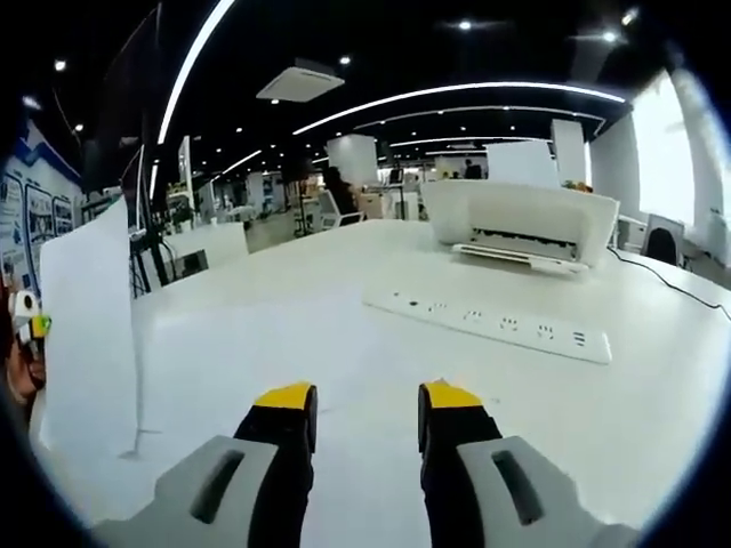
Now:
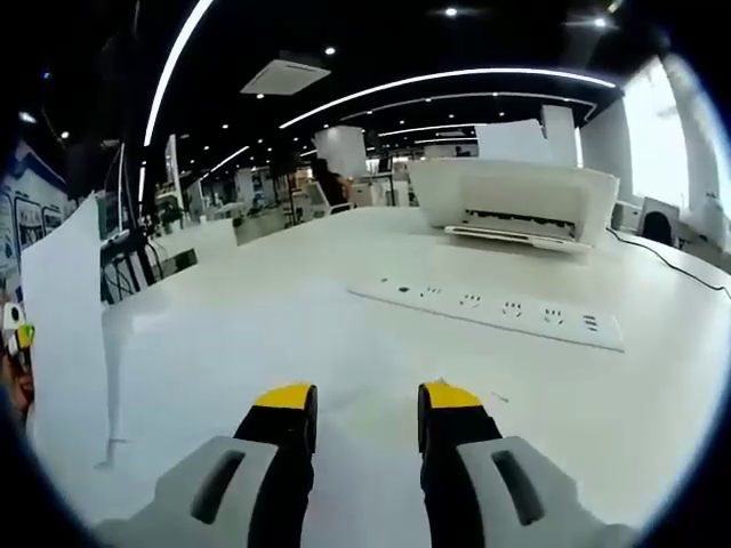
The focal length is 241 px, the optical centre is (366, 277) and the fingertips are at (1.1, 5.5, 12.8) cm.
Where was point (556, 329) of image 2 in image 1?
[548, 343]
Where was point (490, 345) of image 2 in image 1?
[487, 355]
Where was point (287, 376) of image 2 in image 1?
[293, 375]
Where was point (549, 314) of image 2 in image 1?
[542, 330]
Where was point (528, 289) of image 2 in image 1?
[525, 306]
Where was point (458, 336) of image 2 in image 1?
[459, 346]
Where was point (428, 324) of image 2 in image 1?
[430, 335]
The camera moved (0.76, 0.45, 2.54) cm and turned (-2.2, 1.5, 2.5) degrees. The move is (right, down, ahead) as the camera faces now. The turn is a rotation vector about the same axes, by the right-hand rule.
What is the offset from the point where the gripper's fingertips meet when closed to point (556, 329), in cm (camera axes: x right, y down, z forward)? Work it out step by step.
Match in image 1: (548, 343)
Lens distortion: significant, but it mostly cancels in the depth
Corrected for the turn = (548, 343) rotated by (2.2, -1.5, -2.5) degrees = (539, 324)
Parallax in x = 539 - 556 = -17 px
Pixels from centre = 539 - 366 = 173 px
Depth = (focal length * move right - pixels from centre * move ahead) / parallax = (241 * 0.76 - 173 * 2.54) / (-17) = (183.16 - 439.42) / (-17) = -256.26 / (-17) = 15.1 cm
Right of the camera: about 15.9 cm
Down from the camera: about 4.4 cm
From the fingertips = (right, down, depth) - fingertips = (15.9, 4.4, 15.1) - (1.1, 5.5, 12.8) = (14.8, -1.1, 2.3) cm
Would closing now pinch that exact spot? no
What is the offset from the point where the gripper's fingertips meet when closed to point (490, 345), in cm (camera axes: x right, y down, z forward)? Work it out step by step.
Match in image 1: (487, 355)
Lens distortion: too large to triangulate
Depth: about 15.7 cm
Right of the camera: about 9.3 cm
Down from the camera: about 5.1 cm
From the fingertips = (right, down, depth) - fingertips = (9.3, 5.1, 15.7) - (1.1, 5.5, 12.8) = (8.2, -0.4, 2.9) cm
Would closing now pinch that exact spot? no
